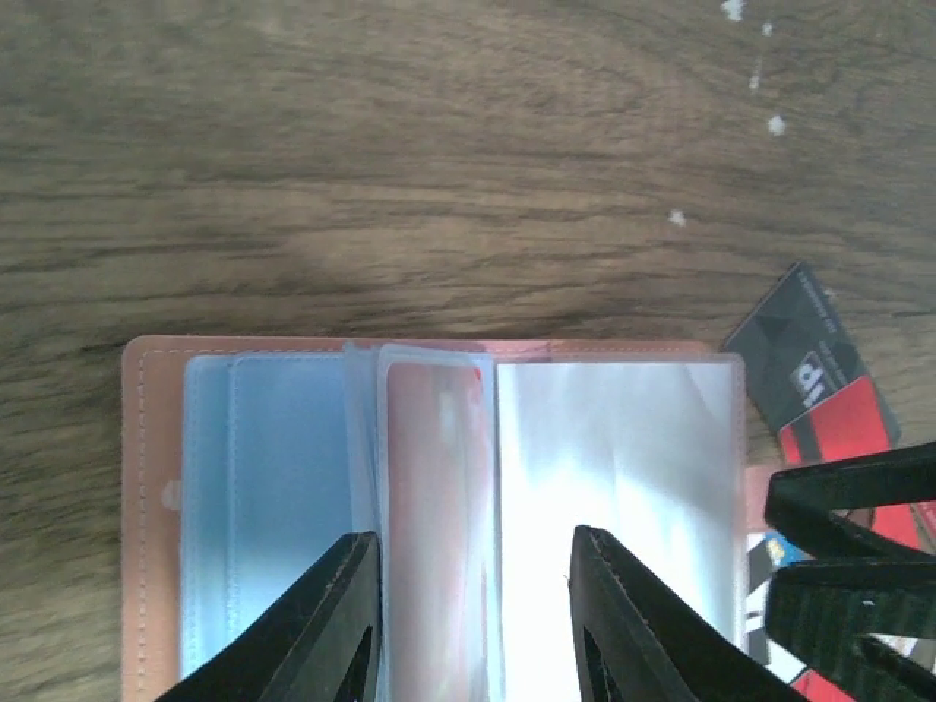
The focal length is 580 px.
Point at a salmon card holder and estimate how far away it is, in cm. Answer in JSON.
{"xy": [462, 452], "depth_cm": 14.0}
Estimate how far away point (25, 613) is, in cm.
11.3
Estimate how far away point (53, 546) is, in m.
0.116
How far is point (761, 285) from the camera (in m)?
0.200
